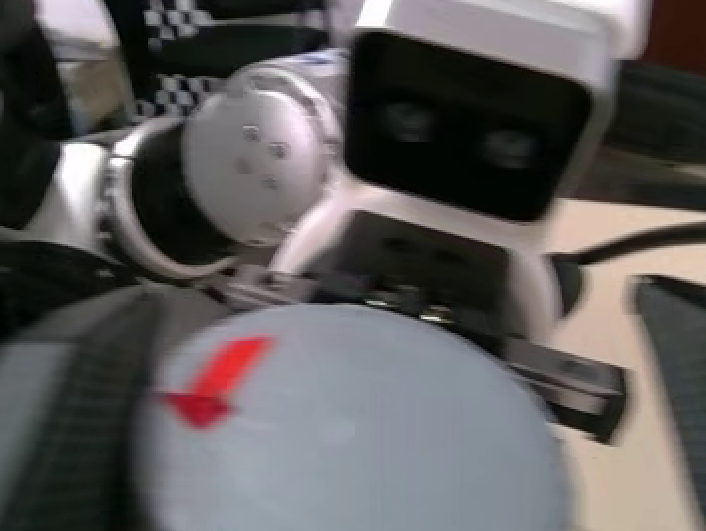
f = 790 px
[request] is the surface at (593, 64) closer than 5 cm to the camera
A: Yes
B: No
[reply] B
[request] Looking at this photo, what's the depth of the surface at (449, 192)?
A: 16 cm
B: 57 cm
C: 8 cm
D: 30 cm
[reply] A
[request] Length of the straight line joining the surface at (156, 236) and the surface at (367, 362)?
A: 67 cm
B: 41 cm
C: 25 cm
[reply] C
